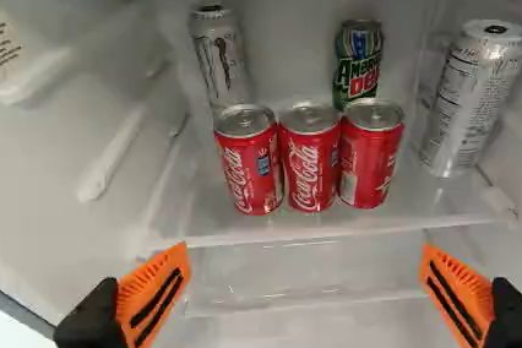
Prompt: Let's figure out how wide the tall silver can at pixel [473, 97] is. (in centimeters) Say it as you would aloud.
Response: Six centimetres

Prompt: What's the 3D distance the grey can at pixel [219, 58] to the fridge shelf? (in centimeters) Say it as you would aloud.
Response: Twenty-four centimetres

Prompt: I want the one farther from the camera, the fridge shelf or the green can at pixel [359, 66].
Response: The green can

